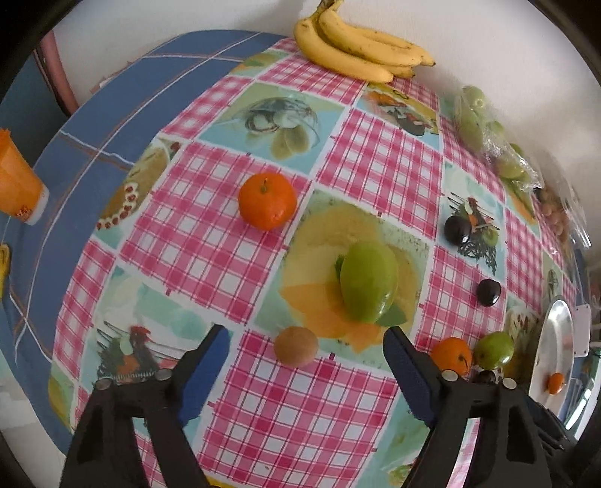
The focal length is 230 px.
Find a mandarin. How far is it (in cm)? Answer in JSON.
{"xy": [268, 200], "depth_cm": 14.0}
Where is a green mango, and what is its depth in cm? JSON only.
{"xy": [368, 282], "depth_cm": 13.6}
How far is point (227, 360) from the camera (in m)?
0.139
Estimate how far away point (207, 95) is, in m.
0.200
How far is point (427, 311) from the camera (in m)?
0.170
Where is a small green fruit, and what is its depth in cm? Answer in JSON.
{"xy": [493, 349], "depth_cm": 14.1}
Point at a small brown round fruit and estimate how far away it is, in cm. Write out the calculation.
Pixel: (296, 346)
Endpoints: (274, 339), (316, 353)
Apparent size = √((316 - 274)² + (353 - 339)²) = 44 px
Real size ≈ 2.7 cm
Distance from the camera = focal length · real size / apparent size = 230 · 2.7 / 44 = 14.1 cm
